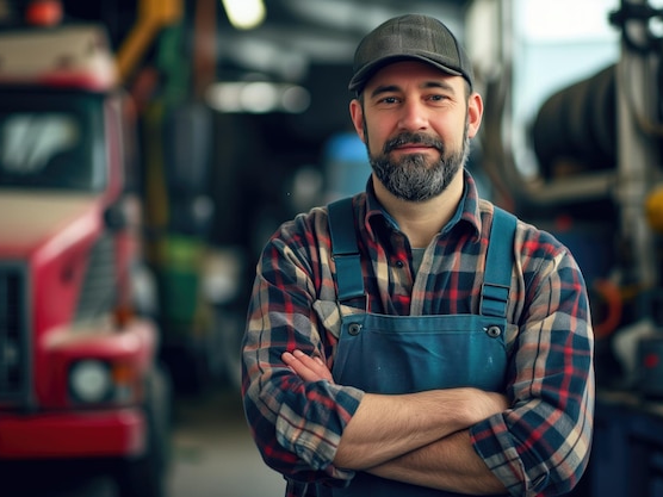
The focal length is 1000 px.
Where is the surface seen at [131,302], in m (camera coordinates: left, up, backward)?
(1.15, -0.31, -5.75)

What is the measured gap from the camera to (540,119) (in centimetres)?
483

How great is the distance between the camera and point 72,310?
4.96m

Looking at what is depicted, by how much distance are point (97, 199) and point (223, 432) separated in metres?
3.21

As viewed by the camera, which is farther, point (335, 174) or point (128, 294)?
point (335, 174)

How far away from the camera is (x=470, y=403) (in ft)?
6.01

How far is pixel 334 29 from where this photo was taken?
16.6 metres

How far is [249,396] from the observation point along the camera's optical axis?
193 centimetres

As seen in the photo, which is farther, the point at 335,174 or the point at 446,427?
the point at 335,174

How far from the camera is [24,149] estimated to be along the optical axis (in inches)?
203

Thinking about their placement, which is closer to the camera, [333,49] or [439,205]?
[439,205]

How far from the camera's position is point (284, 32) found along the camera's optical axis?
1689cm

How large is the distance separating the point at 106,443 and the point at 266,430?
9.48 feet

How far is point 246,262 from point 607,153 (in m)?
10.1

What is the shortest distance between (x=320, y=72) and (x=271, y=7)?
225 cm

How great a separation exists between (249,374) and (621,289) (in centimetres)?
237

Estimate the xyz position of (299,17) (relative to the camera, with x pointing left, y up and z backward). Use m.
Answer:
(0.51, 3.70, -15.91)

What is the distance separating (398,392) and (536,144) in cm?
322

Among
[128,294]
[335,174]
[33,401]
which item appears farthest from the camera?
[335,174]

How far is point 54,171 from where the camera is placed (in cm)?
518

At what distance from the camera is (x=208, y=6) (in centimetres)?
1208

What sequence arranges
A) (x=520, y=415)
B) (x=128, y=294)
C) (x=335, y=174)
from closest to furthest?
1. (x=520, y=415)
2. (x=128, y=294)
3. (x=335, y=174)

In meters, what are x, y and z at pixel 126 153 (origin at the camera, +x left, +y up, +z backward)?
(1.19, 0.56, -5.80)
